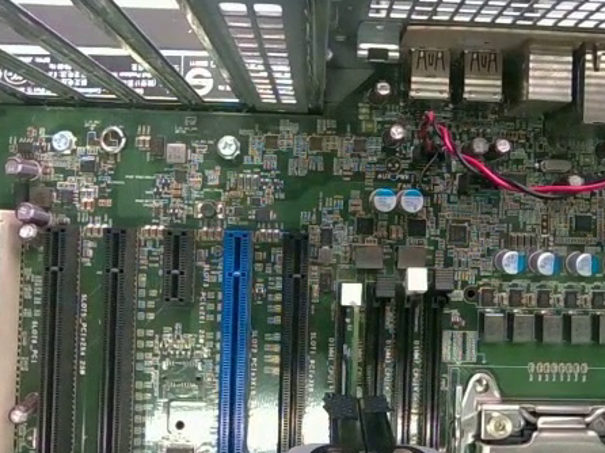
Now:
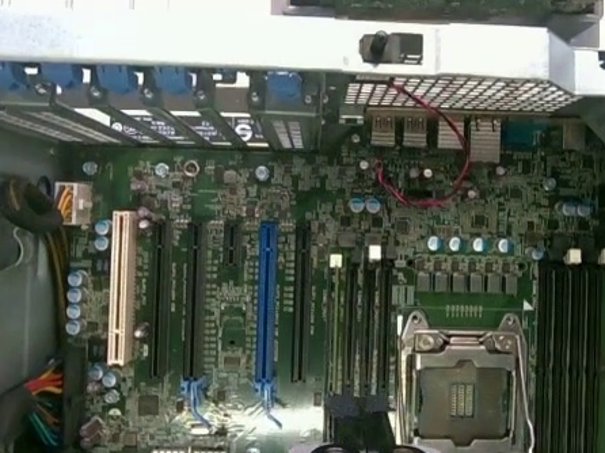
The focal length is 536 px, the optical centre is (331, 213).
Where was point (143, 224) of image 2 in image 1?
[27, 231]
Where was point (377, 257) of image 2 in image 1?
[420, 287]
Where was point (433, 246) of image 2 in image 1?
[511, 266]
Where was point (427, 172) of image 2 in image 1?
[503, 144]
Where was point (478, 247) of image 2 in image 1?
[584, 268]
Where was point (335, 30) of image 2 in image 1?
out of view
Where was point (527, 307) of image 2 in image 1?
out of view
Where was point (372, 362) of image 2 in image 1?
out of view
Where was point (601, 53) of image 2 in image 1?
out of view
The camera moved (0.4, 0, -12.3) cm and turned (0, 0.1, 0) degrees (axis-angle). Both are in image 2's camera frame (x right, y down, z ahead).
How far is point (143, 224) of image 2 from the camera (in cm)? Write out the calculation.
Match in image 1: (27, 231)
Lens distortion: small
Corrected for the turn = (27, 231) rotated by (0, -0.1, 0) degrees = (26, 231)
Disparity in x = 26 - 143 = -117 px
Pixels from centre = 26 - 331 = -305 px
Depth = (focal length × move right - pixels from centre × move ahead) / disparity = (536 × 0.4 - (-305) × (-12.3)) / (-117) = (214.4 - 3751.5) / (-117) = -3537.1 / (-117) = 30.2 cm
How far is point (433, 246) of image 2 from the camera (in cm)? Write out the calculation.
Match in image 1: (511, 266)
Lens distortion: small
Corrected for the turn = (511, 266) rotated by (0, -0.1, 0) degrees = (510, 266)
Disparity in x = 510 - 433 = 77 px
Pixels from centre = 510 - 331 = 179 px
Depth = (focal length × move right - pixels from centre × move ahead) / disparity = (536 × 0.4 - 179 × (-12.3)) / 77 = (214.4 - (-2201.7)) / 77 = 2416.1 / 77 = 31.4 cm
